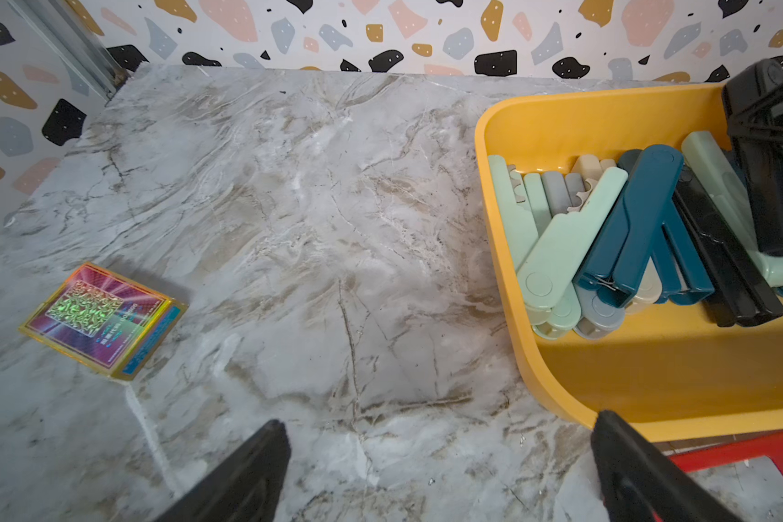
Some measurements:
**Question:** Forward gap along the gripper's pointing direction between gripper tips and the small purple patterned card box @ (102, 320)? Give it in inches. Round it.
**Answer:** Approximately 5 in.

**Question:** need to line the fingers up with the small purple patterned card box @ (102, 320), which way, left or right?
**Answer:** My answer: left.

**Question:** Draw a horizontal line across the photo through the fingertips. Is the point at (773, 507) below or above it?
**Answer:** The point at (773, 507) appears below the fingertips in the photo.

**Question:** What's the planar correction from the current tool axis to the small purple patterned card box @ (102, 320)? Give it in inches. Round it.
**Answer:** Shift 10 in to the left and 2 in down.

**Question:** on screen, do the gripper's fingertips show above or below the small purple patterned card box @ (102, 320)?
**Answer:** In the image, the gripper's fingertips are below the small purple patterned card box @ (102, 320).

